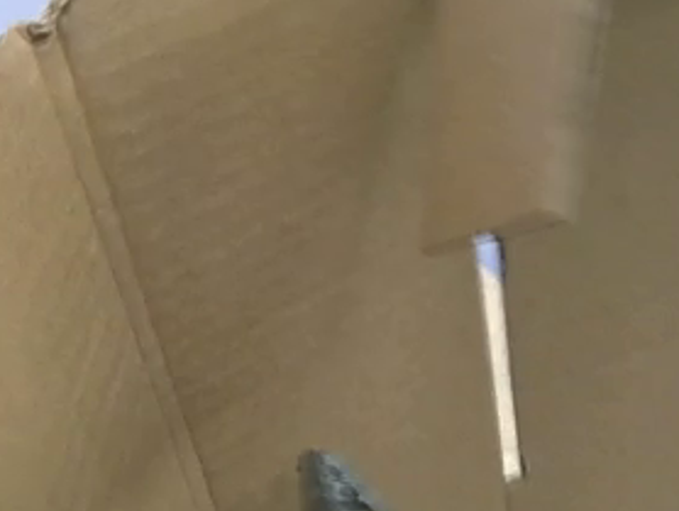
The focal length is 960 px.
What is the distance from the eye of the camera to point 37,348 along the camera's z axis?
0.100m

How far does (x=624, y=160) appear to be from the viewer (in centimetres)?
18.1

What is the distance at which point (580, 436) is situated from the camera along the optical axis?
20.2 centimetres

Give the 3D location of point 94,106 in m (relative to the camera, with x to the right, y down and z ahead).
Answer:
(-0.033, -0.020, 0.125)

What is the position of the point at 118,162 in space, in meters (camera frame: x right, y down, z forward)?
(-0.030, -0.013, 0.129)

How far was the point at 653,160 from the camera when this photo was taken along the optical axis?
7.20 inches

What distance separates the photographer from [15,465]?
0.295 ft

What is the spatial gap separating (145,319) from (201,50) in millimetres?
39

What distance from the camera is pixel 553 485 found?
8.05 inches

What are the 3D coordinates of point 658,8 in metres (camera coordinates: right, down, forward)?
(0.055, -0.043, 0.173)

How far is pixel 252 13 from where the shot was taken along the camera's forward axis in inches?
5.25

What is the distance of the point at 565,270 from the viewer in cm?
18.6

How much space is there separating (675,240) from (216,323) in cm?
9.6

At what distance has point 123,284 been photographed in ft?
0.432
